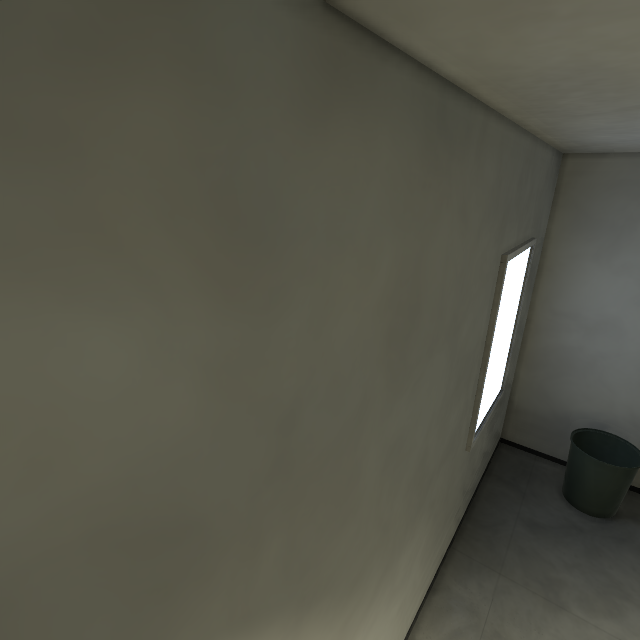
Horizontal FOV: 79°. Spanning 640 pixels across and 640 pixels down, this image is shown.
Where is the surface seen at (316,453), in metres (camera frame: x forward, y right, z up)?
(0.823, -0.007, -0.286)

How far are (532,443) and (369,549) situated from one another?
2.98m

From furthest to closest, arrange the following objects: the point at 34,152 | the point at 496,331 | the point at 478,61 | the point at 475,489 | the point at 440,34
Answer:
the point at 475,489 → the point at 496,331 → the point at 478,61 → the point at 440,34 → the point at 34,152

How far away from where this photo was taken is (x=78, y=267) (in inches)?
14.34

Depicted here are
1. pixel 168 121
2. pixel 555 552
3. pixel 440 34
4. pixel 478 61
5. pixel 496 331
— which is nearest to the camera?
pixel 168 121

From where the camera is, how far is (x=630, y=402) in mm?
3044

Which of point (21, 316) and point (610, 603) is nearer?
point (21, 316)

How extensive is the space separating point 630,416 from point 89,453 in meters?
3.86

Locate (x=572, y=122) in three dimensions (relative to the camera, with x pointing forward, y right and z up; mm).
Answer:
(1510, 992, 776)

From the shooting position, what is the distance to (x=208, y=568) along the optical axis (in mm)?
617

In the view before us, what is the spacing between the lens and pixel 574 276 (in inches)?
119.97

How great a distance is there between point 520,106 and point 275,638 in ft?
5.33

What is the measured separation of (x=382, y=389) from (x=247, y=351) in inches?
22.02

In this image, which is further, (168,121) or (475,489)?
(475,489)

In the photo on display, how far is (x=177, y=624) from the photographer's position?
0.59 meters

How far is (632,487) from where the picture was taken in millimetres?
3184

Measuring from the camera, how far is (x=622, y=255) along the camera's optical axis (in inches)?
111.65

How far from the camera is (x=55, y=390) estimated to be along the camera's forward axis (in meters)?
0.37

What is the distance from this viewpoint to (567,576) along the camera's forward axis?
248.0 centimetres

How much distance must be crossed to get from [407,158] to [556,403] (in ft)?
10.89

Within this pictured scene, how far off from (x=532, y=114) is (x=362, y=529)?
1.51 meters

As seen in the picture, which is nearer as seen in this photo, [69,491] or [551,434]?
[69,491]

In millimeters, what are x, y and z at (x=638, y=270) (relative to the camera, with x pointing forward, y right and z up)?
(2804, 2324, 361)
